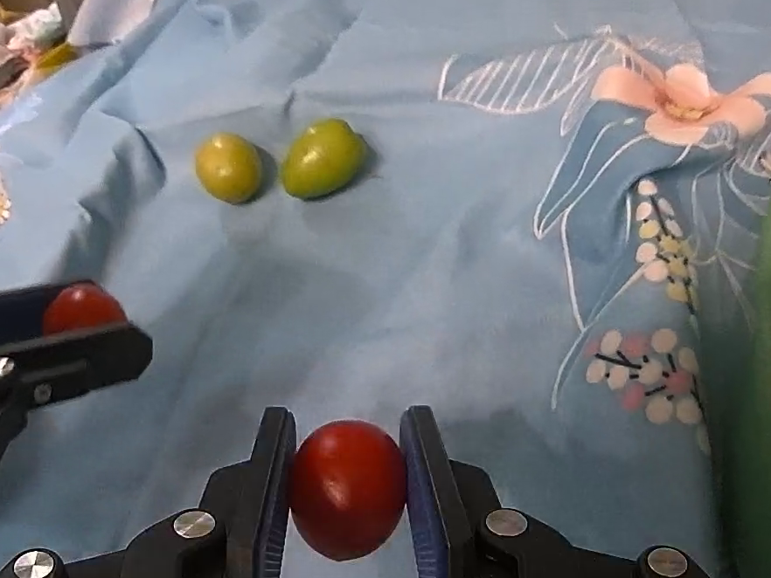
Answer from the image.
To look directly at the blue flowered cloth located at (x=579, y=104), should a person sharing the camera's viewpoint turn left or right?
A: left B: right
B
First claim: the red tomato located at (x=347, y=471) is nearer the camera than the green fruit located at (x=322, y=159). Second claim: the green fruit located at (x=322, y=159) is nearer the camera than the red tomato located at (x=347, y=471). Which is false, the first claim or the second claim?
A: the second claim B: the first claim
A
